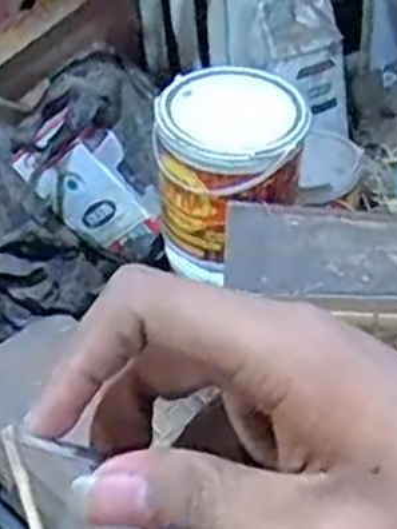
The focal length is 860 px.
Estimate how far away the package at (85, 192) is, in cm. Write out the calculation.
Edge pixels: (38, 128), (159, 257)
True size ~ 26.1 cm
Apparent size = sqrt((159 - 38)**2 + (257 - 128)**2) = 177 px
Depth = focal length * true size / apparent size = 860 * 26.1 / 177 = 126.8 cm
